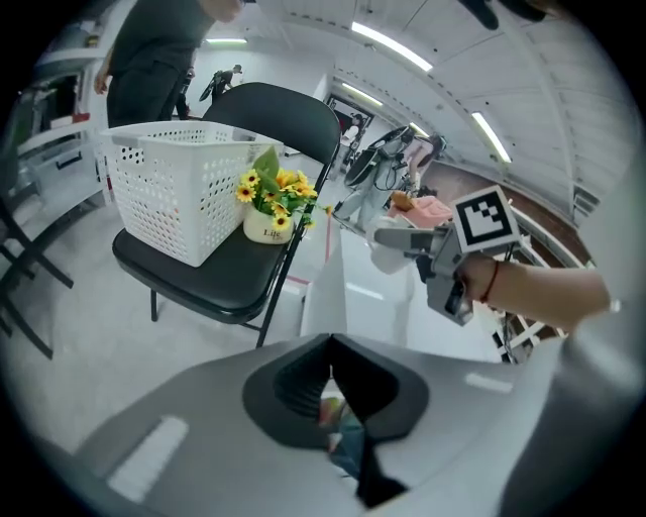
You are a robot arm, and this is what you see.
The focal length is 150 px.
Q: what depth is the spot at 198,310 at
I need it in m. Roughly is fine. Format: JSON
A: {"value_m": 0.21}
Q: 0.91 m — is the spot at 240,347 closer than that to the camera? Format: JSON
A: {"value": true}
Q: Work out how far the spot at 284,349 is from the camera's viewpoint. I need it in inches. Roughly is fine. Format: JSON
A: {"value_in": 3}
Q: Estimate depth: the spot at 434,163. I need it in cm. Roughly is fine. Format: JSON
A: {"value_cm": 495}
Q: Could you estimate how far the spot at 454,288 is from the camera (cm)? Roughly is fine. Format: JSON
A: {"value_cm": 16}
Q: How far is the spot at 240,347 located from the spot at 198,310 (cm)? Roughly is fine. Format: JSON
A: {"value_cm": 38}
